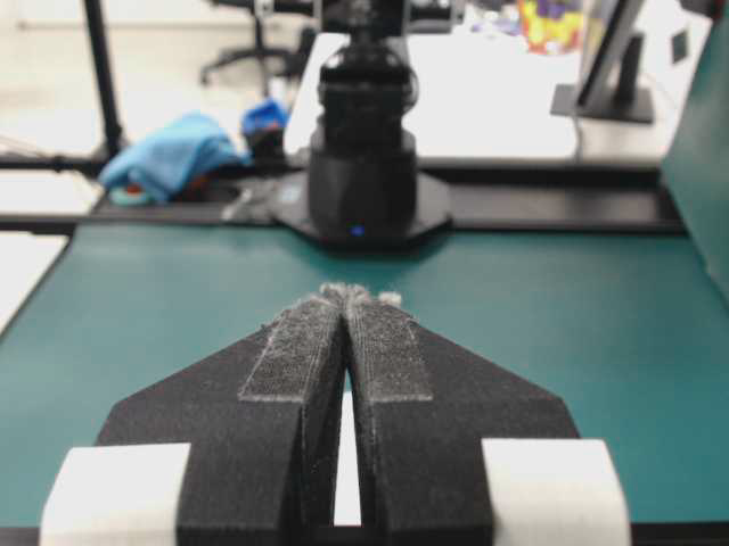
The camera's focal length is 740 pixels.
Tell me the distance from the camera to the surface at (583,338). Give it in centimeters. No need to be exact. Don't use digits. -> sixty-six centimetres
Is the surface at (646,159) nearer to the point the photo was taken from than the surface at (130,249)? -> nope
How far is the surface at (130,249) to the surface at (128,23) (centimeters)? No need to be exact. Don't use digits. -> three hundred seventy-two centimetres
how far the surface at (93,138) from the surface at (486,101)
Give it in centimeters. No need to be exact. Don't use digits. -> two hundred five centimetres
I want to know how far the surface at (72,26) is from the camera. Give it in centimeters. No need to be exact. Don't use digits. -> four hundred twenty-four centimetres
